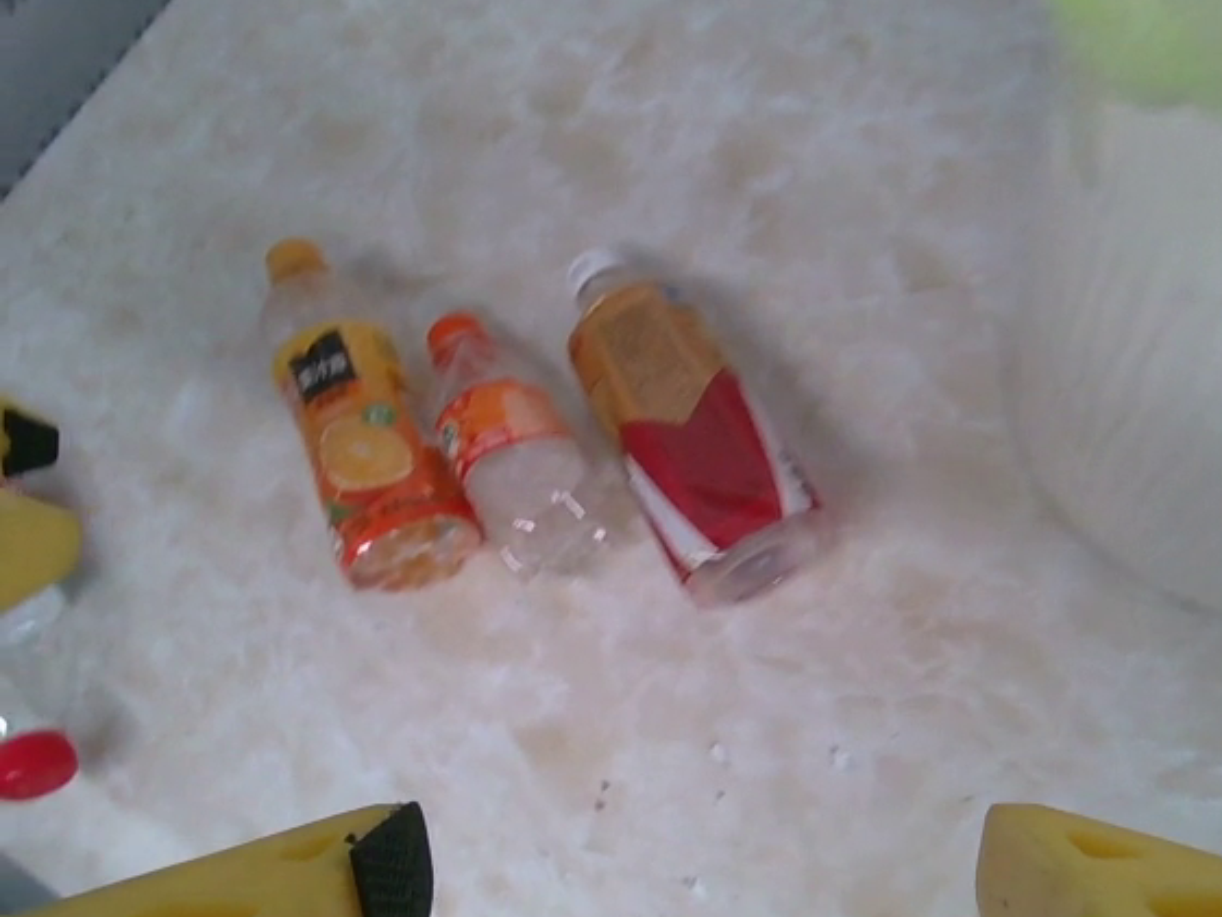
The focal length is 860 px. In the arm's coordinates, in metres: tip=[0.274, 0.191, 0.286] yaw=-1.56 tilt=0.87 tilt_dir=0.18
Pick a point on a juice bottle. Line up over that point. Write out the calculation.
Juice bottle: at (360, 458)
Going straight down, the gripper lands at: (832, 876)
Offset right in the image ~ -0.194 m
Offset up in the image ~ 0.173 m
Image right, in the arm's axes = (cos(yaw), sin(yaw)) = (cos(-1.56), sin(-1.56)) = (0.011, -1.000)
Image up, in the arm's axes = (-sin(yaw), cos(yaw)) = (1.000, 0.011)
Move = offset right * image right + offset up * image up = -0.194 * (0.011, -1.000) + 0.173 * (1.000, 0.011) = (0.171, 0.196) m
New position = tip + move = (0.274, 0.191) + (0.171, 0.196) = (0.445, 0.387) m
Length of the move = sqrt(0.171**2 + 0.196**2) = 0.260 m
Already lined up (within 0.02 m)? 0.260 >= 0.02, so no
